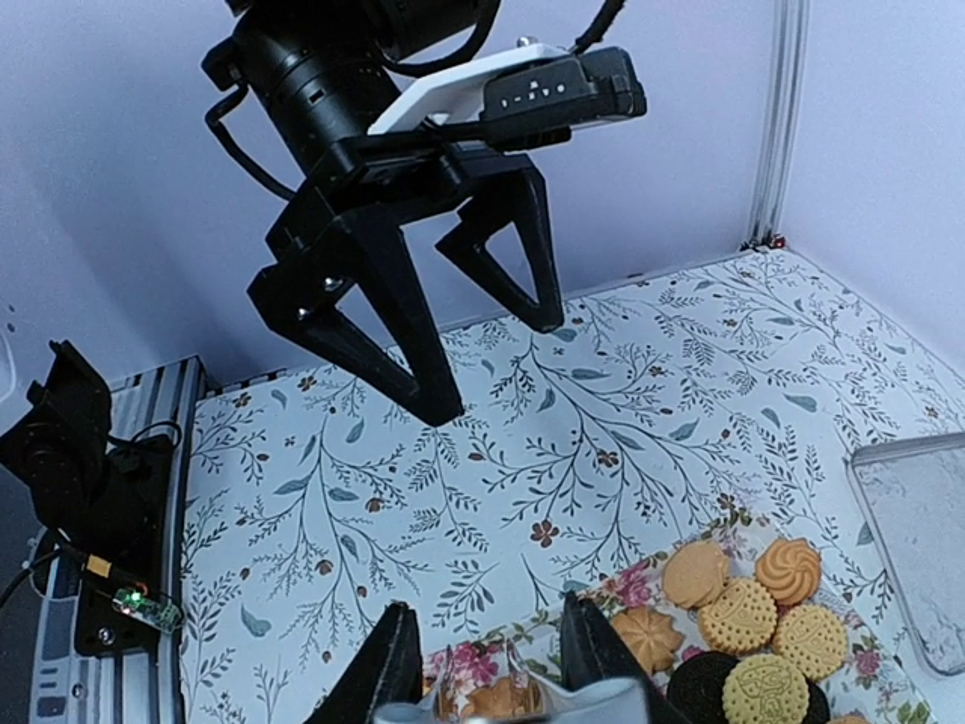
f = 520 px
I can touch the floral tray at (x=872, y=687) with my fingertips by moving 219 mm to the right, 162 mm down and 31 mm forward.
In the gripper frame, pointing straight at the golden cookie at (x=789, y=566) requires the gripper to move down.
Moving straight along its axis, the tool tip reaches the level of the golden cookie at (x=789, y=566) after 107 mm.
